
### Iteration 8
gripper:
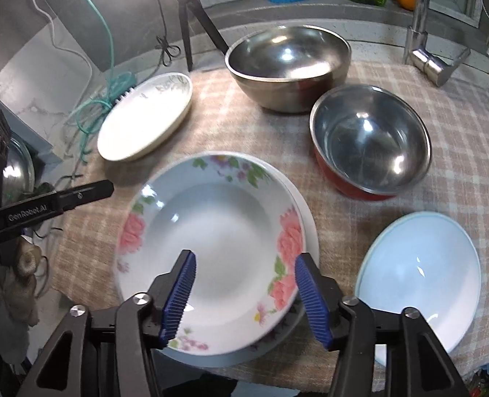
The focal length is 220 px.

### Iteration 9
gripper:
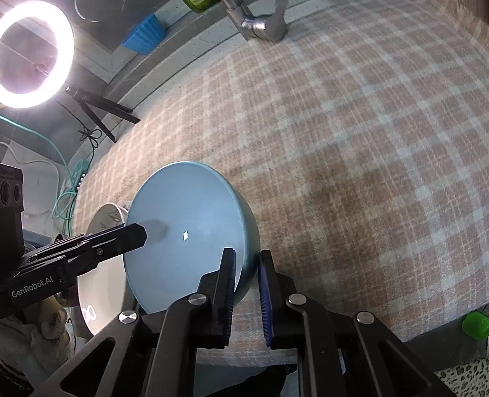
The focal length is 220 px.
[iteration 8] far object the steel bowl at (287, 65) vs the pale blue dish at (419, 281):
steel bowl
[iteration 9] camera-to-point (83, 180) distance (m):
0.48
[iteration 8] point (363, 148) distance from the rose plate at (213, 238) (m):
0.17
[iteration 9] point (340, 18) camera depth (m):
0.22
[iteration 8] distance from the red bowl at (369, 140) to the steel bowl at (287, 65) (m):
0.16
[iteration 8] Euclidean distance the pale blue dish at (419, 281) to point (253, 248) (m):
0.15
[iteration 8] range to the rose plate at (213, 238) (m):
0.21
